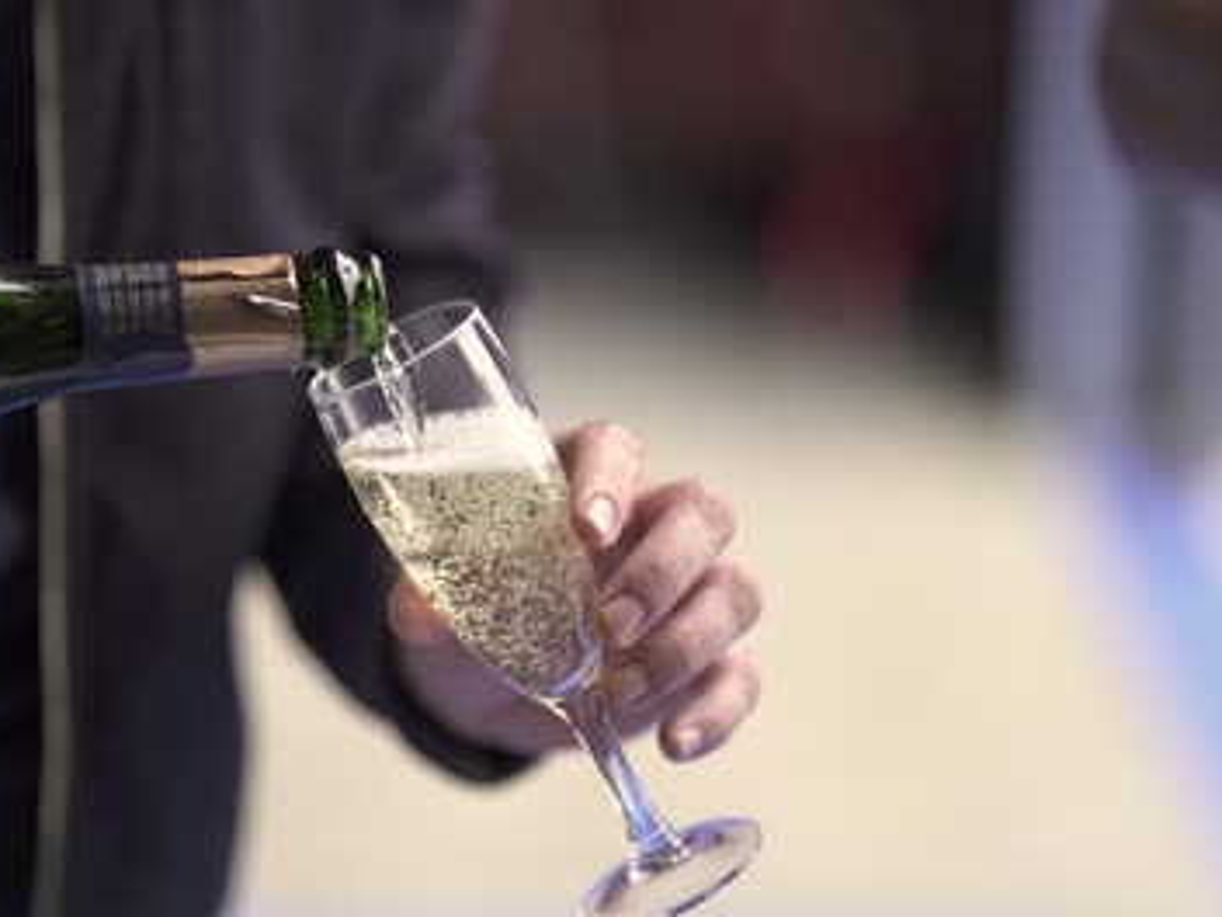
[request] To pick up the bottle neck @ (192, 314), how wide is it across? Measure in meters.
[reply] 0.028 m
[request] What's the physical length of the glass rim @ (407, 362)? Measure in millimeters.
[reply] 51 mm
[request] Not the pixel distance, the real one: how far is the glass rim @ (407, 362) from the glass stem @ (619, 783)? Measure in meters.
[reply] 0.137 m
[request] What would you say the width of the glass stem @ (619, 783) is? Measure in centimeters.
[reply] 0.8 cm
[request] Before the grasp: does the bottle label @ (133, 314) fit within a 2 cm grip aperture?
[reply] no
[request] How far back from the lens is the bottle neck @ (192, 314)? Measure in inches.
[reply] 34.2 in
